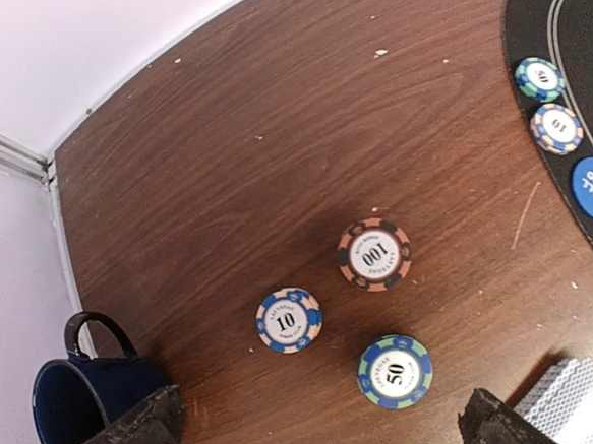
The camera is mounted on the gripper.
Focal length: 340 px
From fingertips to the blue poker chip near (396, 368), what's the distance?
Options: 0.208 m | 0.137 m | 0.090 m | 0.314 m
0.090 m
